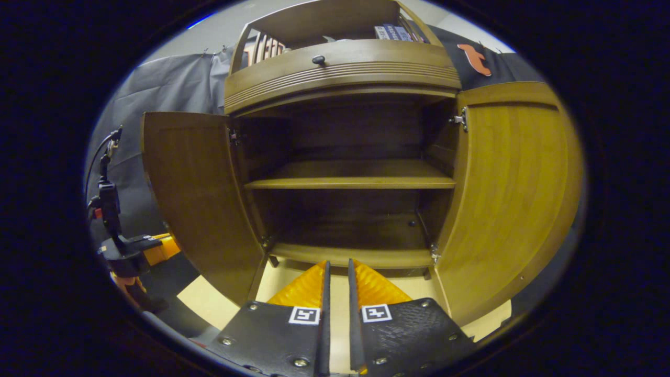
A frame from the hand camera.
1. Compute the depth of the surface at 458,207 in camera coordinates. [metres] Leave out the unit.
0.295
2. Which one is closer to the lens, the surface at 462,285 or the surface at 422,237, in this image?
surface at 462,285
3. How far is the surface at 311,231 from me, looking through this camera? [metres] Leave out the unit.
0.642
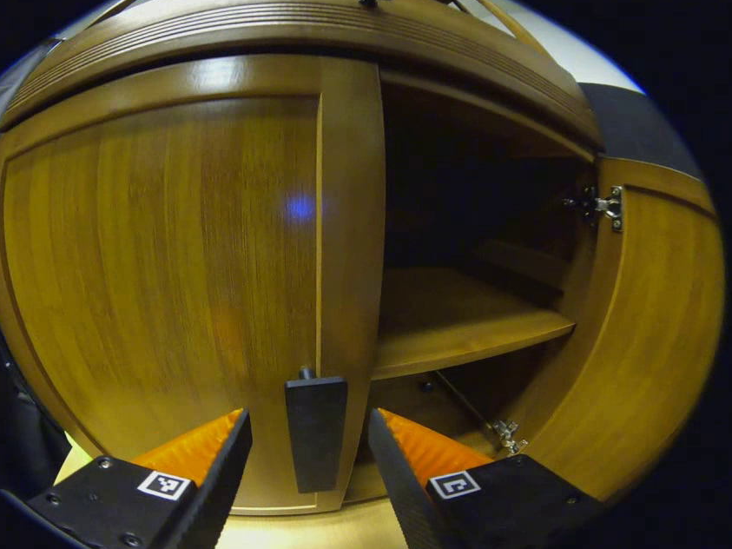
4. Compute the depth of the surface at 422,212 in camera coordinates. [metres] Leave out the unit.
0.418
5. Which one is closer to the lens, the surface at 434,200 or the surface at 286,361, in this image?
surface at 286,361
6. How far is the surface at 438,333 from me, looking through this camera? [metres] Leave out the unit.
0.214
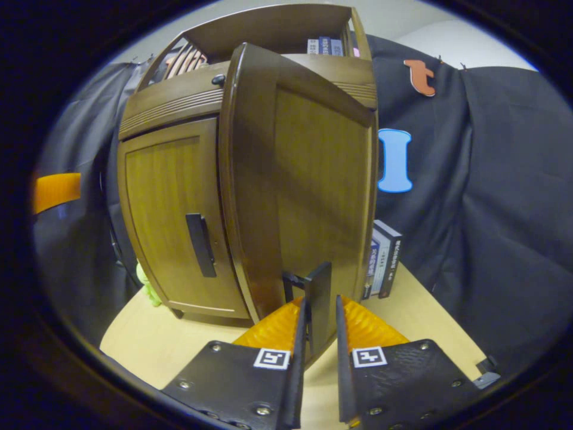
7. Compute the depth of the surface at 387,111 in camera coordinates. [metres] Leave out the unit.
0.647
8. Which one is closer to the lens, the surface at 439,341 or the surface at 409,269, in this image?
surface at 439,341
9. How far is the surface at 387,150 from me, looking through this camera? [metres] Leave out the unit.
0.689
